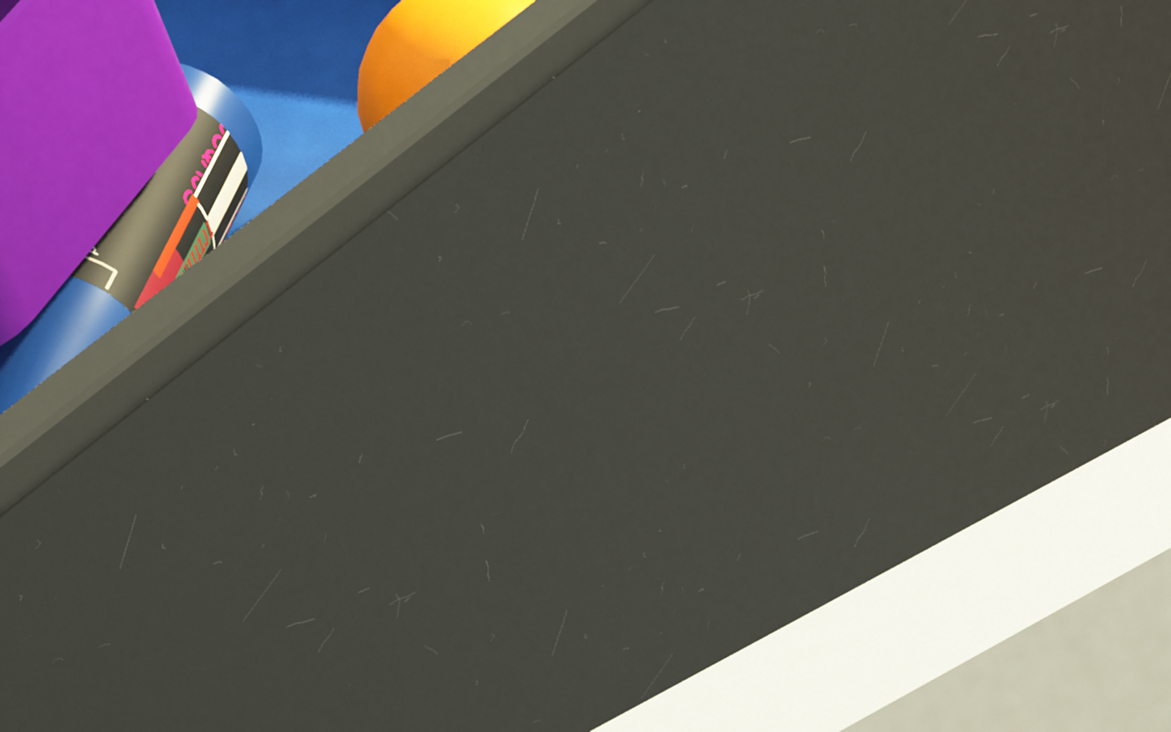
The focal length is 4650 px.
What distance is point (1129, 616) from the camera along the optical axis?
637mm

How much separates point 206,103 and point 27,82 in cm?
11.6

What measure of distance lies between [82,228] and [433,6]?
0.15 metres

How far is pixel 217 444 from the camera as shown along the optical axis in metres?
0.70

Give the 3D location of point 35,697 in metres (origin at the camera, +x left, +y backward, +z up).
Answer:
(0.081, -0.687, -0.049)

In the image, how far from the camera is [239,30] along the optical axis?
5.088ft

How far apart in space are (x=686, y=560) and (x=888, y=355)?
0.202ft

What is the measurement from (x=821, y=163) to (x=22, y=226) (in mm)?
548

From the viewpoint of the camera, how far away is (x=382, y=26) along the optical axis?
1442 mm

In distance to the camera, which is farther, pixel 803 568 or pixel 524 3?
pixel 524 3

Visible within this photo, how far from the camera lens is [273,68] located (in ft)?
5.04

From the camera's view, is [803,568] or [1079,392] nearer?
[803,568]

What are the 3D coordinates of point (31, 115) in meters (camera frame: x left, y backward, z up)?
(0.159, -1.330, 0.072)

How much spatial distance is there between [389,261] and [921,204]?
0.532 ft

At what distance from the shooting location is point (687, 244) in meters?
0.79

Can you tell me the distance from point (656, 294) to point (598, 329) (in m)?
0.02

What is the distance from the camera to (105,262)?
1.38 m

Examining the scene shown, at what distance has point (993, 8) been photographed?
0.84m

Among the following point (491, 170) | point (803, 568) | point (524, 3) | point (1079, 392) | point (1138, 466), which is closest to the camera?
point (1138, 466)

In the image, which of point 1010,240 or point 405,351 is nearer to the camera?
point 405,351

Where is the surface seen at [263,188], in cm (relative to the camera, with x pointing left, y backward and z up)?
(10.3, -148.7, 5.7)

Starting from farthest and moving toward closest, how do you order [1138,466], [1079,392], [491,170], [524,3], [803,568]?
[524,3]
[1079,392]
[803,568]
[491,170]
[1138,466]

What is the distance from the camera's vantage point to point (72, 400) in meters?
0.67
